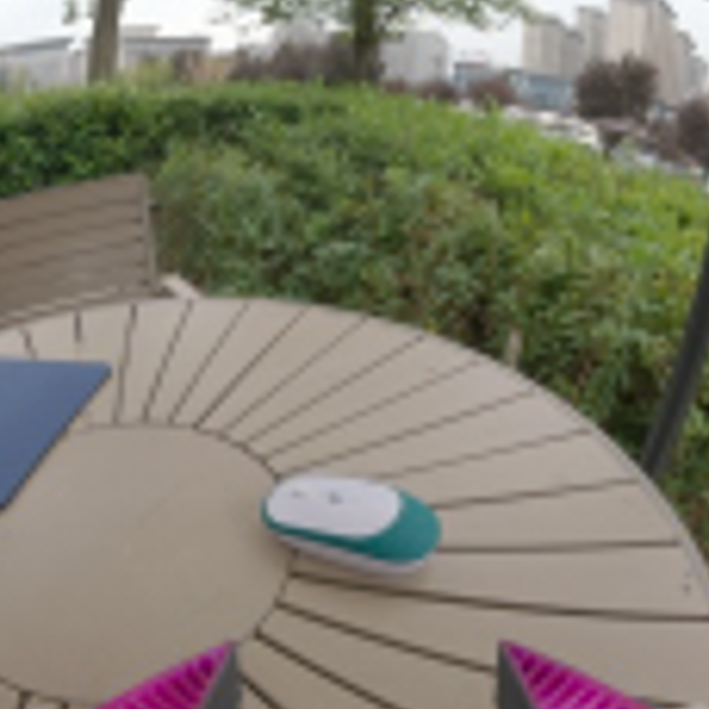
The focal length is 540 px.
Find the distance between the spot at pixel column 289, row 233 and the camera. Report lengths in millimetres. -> 2422
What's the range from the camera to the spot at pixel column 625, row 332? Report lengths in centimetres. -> 132.2
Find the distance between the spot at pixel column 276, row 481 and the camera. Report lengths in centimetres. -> 35.2
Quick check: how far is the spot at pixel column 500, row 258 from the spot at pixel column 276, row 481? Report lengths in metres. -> 1.608
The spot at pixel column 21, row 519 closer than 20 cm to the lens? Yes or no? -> No.
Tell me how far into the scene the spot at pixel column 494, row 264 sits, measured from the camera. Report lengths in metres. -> 1.813
